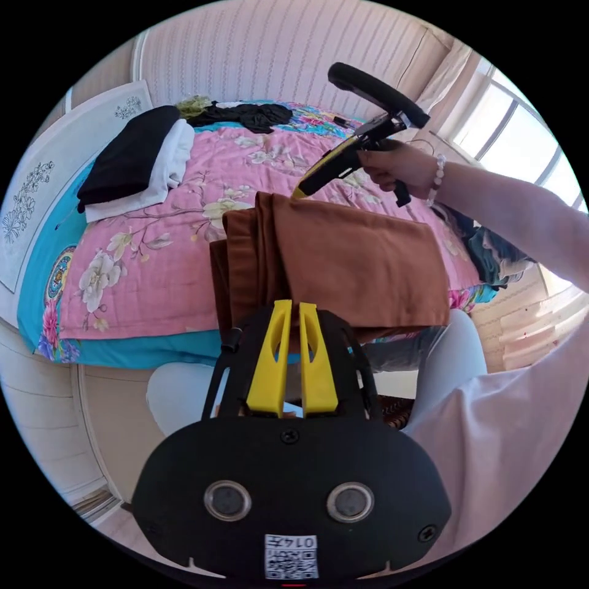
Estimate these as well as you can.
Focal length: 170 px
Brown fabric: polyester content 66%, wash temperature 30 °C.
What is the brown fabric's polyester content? The brown fabric's polyester content is 66%.
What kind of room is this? A bedroom
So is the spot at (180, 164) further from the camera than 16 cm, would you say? Yes
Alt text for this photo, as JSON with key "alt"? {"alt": "A person holding a gripper over folded brown fabric on a bed with a floral cover"}
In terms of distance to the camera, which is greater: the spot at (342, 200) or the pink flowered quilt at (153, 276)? spot at (342, 200)
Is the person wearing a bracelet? Yes, on the wrist
